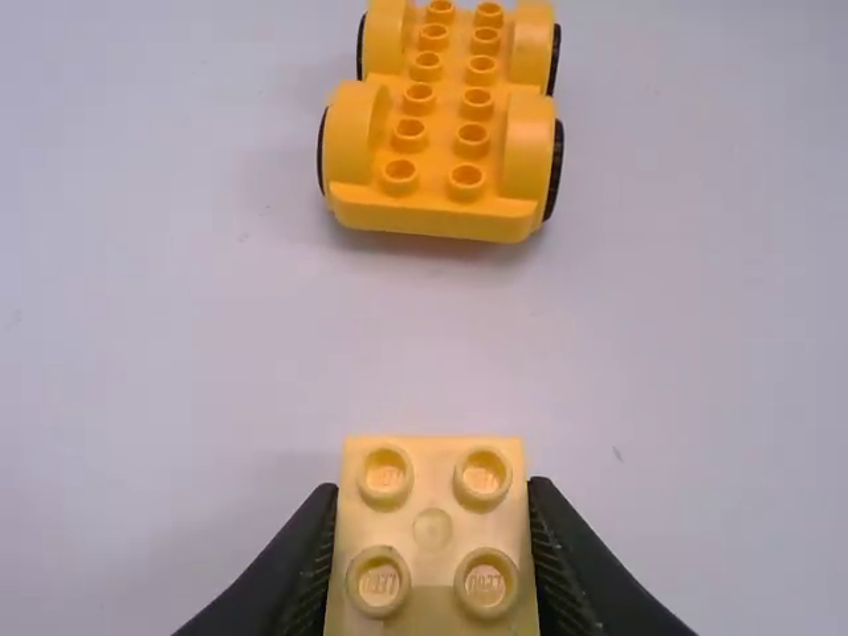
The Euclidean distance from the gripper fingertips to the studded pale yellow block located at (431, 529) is 0.9cm.
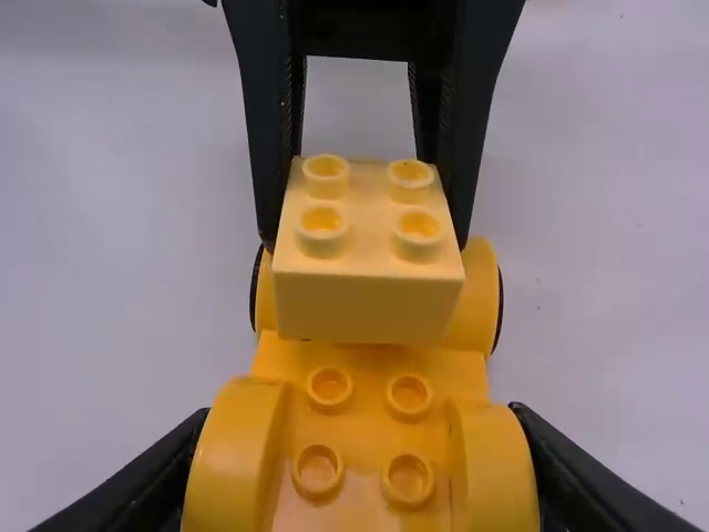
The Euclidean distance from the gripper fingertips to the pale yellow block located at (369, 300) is 3.3cm.
